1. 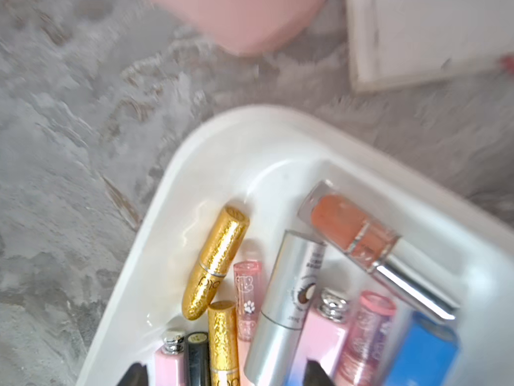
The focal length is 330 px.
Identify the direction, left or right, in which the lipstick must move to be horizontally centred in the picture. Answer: left
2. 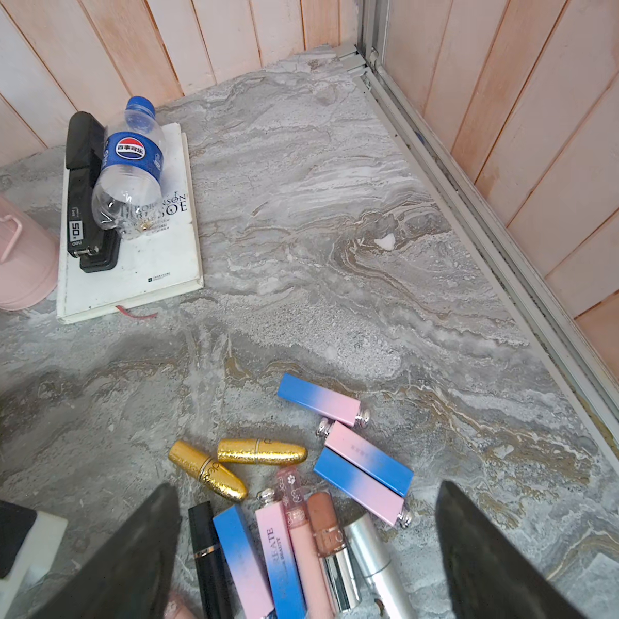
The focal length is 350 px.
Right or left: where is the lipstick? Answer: left
